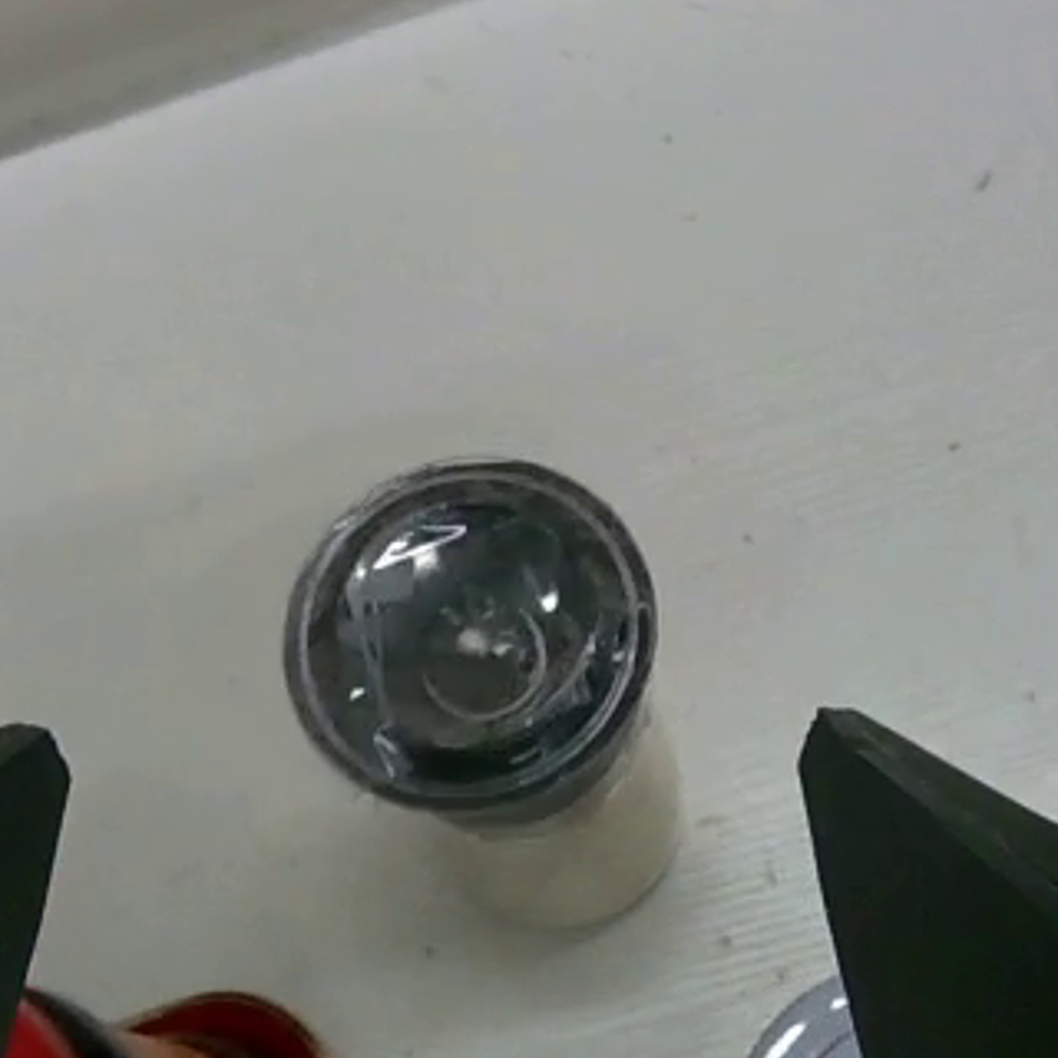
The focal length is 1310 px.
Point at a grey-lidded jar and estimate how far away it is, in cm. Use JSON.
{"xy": [471, 636], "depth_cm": 21.2}
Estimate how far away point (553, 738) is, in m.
0.204
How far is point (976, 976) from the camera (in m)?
0.098
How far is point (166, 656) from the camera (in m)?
0.371
